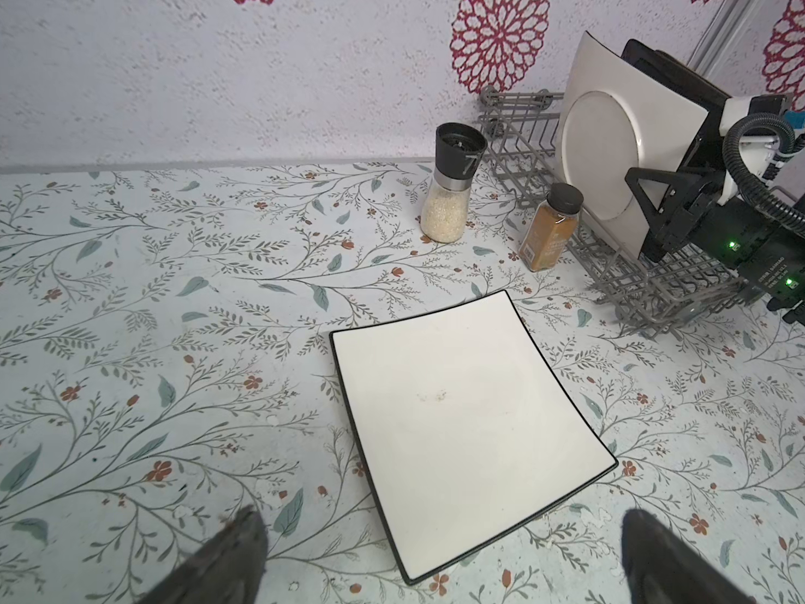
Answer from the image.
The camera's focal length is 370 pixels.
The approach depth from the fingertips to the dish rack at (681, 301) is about 311 mm.
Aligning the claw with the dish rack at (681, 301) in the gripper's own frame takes 266 mm right and 76 mm down.
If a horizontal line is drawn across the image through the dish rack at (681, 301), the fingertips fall below it.
